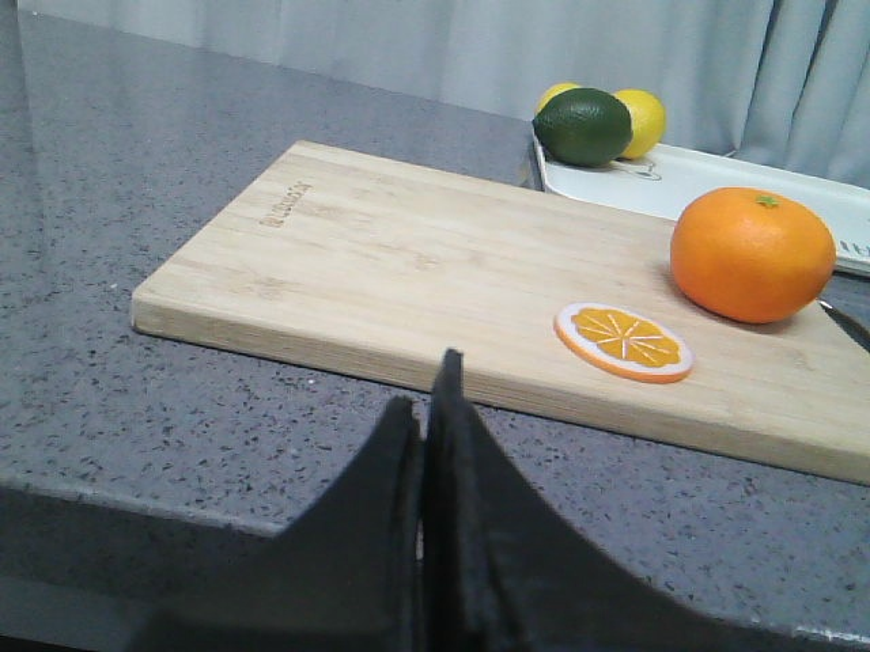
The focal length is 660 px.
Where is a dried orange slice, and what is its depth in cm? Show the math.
Location: (623, 342)
Endpoints: (556, 316), (690, 369)
Span in pixels = √((690 − 556)² + (369 − 316)²) = 144 px
Physical span ≈ 5.8 cm
Distance from the camera = focal length × physical span ÷ span in pixels = 660 × 5.8 ÷ 144 = 26.6 cm
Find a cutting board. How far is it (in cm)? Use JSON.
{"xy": [351, 264], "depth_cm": 30.6}
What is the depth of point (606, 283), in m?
0.346
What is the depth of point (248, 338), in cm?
25.1
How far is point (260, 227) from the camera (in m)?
0.322
